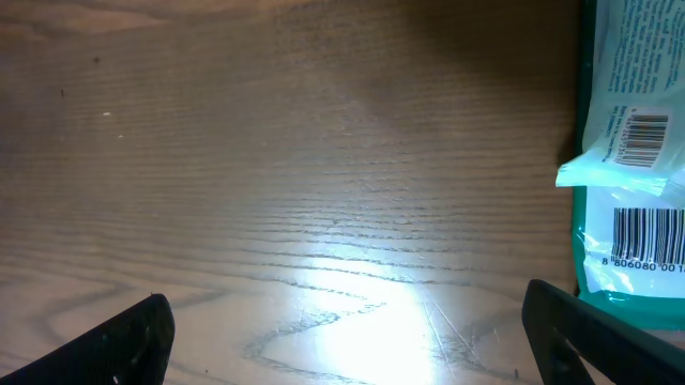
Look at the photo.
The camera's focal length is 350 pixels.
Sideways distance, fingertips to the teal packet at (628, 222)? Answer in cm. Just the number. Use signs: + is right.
14.2
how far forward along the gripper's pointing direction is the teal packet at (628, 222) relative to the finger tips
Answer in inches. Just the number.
3.0
